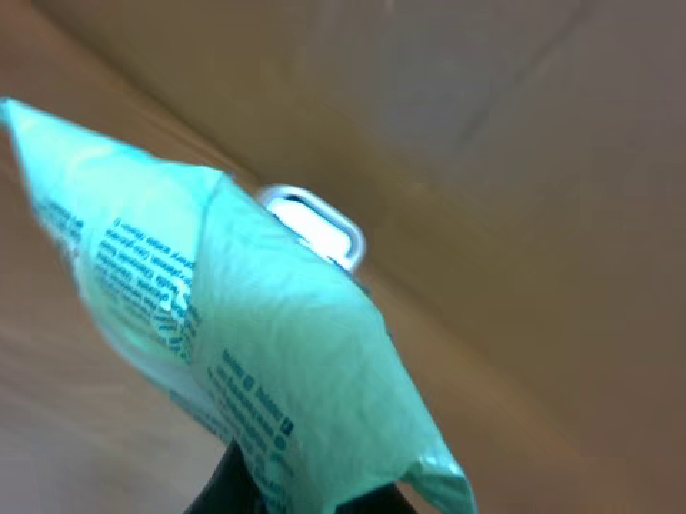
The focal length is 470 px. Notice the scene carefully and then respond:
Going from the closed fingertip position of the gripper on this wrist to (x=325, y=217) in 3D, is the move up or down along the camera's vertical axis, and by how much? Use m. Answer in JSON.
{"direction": "up", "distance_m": 0.066}

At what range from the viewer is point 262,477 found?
62 mm

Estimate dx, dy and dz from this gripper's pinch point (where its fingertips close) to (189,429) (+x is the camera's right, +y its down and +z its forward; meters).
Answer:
(-0.108, 0.097, 0.249)

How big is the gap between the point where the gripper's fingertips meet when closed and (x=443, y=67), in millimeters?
301

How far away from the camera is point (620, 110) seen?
0.996 feet

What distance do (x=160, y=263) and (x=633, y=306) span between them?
41.3 centimetres

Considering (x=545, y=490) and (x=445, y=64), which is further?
(x=545, y=490)

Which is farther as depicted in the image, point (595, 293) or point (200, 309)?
point (595, 293)

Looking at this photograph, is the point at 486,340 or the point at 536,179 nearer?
the point at 536,179

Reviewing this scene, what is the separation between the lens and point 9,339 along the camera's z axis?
1.040ft

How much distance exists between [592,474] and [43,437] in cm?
50.1

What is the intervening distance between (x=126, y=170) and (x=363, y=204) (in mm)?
370

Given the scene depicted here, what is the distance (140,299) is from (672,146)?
339 mm

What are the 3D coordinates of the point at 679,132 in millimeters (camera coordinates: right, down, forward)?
(203, -76, 298)

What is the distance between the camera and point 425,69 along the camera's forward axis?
0.34 m

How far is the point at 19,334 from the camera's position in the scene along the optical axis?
1.053ft

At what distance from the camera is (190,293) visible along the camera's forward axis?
0.237 ft

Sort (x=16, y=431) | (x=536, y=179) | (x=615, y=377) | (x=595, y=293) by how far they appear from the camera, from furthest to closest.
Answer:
(x=615, y=377) > (x=595, y=293) > (x=536, y=179) > (x=16, y=431)

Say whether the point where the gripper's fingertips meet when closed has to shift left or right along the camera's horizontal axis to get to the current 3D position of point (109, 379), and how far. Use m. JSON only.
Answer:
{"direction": "left", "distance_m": 0.167}

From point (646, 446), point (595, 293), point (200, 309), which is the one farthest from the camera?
point (646, 446)

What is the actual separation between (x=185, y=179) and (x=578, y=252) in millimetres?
366

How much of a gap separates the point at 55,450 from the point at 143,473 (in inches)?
2.44

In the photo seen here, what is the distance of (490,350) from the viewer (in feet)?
1.64

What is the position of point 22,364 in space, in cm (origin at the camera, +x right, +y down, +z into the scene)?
(-23.2, 7.8, 31.4)

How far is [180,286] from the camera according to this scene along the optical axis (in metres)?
0.07

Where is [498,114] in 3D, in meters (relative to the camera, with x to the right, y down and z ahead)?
(0.109, -0.101, 0.338)

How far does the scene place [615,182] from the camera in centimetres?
33.4
